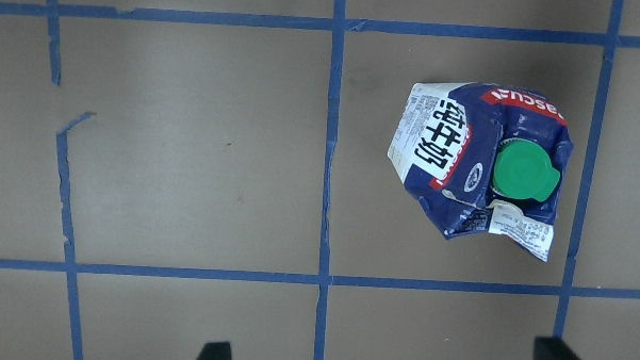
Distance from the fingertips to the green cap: 141mm.
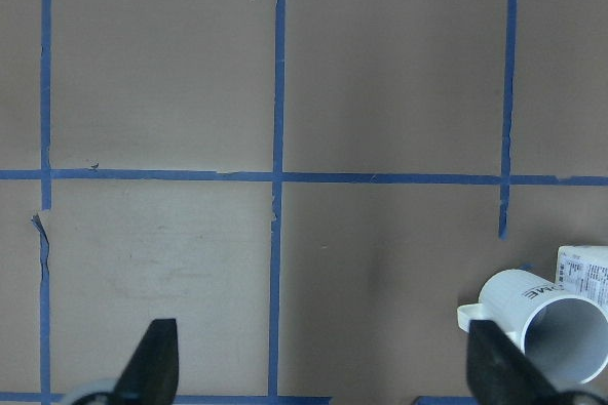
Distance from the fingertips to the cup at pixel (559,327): 419mm.
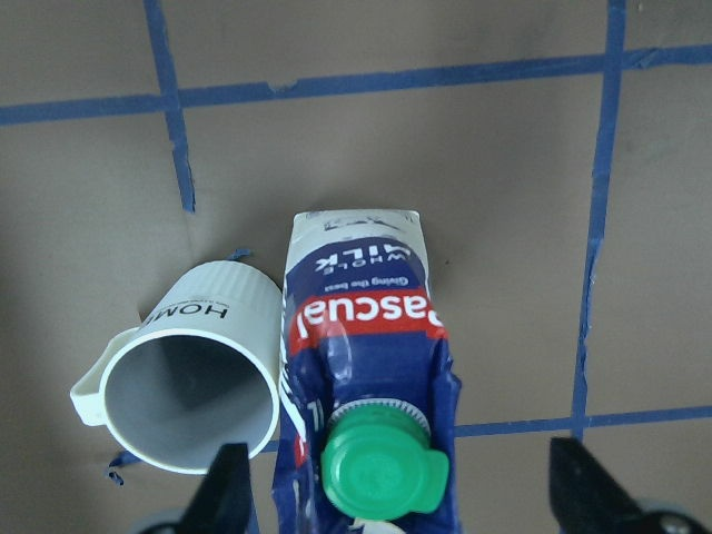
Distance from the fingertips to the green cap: 24mm.
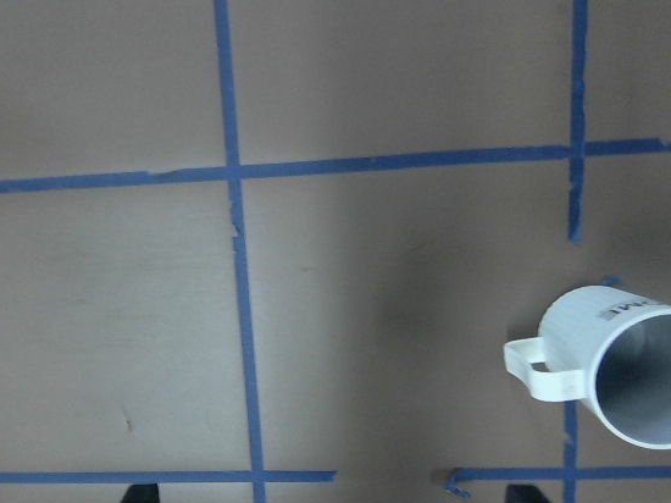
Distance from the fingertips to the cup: 228mm.
